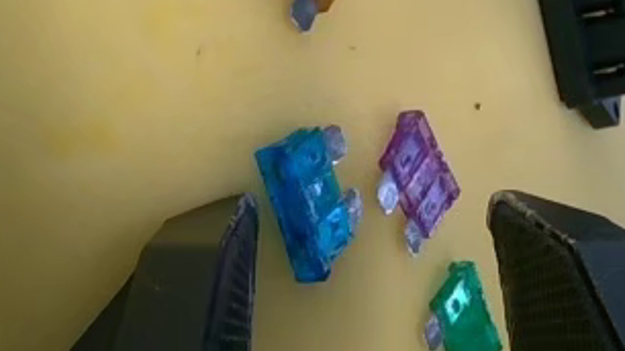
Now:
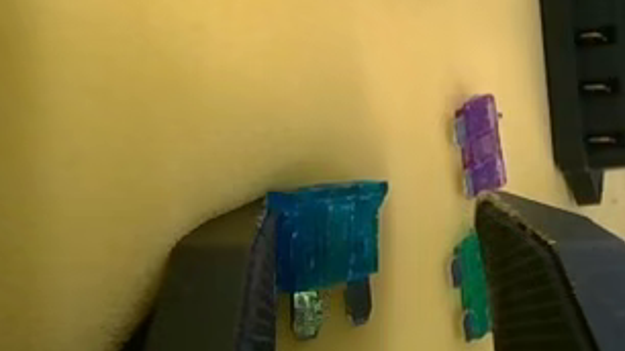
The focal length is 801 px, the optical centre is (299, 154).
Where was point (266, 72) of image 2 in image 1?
hidden
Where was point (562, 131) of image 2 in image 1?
[564, 67]
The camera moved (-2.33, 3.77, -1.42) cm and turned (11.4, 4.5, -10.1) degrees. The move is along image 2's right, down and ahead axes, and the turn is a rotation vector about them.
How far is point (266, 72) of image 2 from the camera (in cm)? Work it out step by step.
Same point in image 1: hidden, so can't triangulate
Estimated depth ≈ 9.5 cm
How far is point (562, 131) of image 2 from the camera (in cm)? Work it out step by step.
Same point in image 1: (564, 67)
Lens distortion: small
Without the rotation = (564, 67) rotated by (-11.4, -4.5, 10.1) degrees = (494, 268)
Parallax in y = 268 - 131 = 137 px
Pixels from centre = 268 - 154 = 114 px
Depth = (focal length × move down - pixels from centre × move ahead) / parallax = (801 × 3.77 - 114 × (-1.42)) / 137 = (3019.77 - (-161.88)) / 137 = 3181.65 / 137 = 23.2 cm
